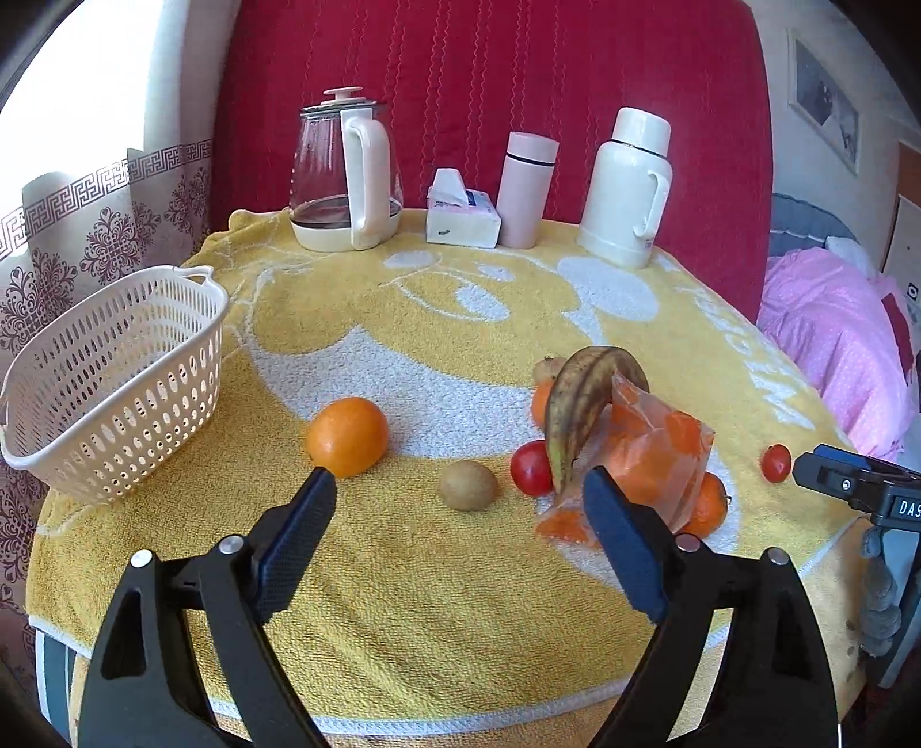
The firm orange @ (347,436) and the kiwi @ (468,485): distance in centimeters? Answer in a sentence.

The estimated distance from the kiwi @ (468,485) to the firm orange @ (347,436) is 6.1 cm.

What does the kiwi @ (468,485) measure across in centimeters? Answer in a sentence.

To grasp the kiwi @ (468,485), the gripper must open about 3.0 cm.

